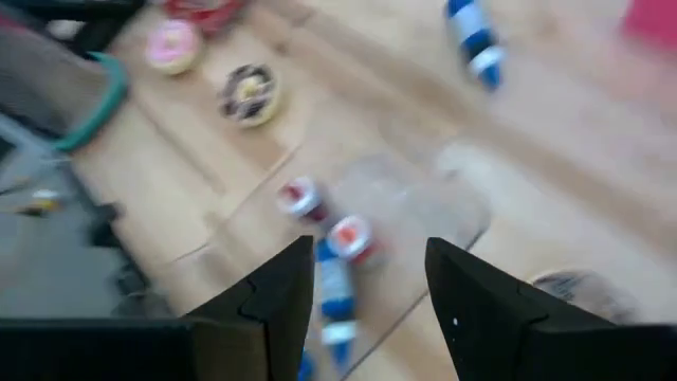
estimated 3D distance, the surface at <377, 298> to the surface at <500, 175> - 17.5cm
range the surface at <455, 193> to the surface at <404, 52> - 18.5cm
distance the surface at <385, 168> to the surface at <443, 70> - 13.3cm
